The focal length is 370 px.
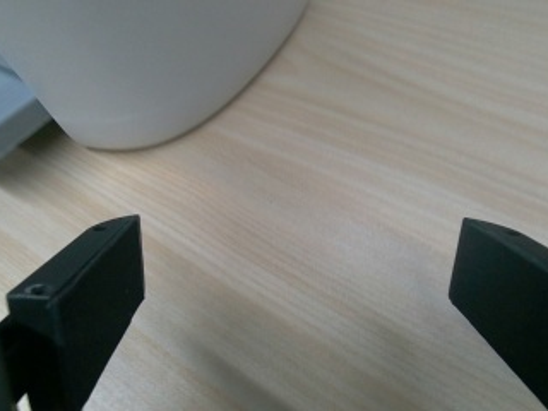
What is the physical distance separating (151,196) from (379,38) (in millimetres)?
137

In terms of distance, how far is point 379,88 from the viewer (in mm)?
172

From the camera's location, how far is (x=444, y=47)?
0.186 m

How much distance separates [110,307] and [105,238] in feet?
0.045

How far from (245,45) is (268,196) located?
6.5 centimetres

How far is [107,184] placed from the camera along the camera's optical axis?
14.8cm

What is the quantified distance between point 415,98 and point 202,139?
9.6cm

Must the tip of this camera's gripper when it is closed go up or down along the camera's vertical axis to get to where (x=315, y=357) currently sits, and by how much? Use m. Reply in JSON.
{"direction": "down", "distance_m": 0.040}

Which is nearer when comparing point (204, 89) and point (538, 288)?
point (538, 288)

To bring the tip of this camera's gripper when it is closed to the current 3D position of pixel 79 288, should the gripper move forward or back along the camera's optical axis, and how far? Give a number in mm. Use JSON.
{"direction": "back", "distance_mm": 51}

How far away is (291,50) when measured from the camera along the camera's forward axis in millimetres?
186

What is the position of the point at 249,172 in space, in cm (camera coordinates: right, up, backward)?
(-1.0, 1.3, -15.0)

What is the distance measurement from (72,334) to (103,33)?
88mm

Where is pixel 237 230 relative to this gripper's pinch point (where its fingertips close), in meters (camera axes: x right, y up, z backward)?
(-0.018, -0.003, -0.024)

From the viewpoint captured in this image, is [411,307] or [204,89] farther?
[204,89]

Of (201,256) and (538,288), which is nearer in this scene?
(538,288)

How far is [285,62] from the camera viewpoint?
181 millimetres

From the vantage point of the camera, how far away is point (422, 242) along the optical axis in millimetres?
134

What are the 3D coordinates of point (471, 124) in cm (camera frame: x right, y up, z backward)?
(8.4, 3.5, -16.1)

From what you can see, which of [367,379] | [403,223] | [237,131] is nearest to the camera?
[367,379]

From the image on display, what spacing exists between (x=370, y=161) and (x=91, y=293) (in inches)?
4.60

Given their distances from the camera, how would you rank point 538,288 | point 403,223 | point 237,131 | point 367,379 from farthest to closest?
point 237,131 → point 403,223 → point 367,379 → point 538,288

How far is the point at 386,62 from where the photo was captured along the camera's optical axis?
180 millimetres

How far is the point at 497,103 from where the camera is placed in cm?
16.6

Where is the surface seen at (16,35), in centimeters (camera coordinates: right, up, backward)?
(-7.4, 4.9, -10.3)

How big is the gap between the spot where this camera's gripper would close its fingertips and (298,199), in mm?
32

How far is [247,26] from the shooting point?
152 mm
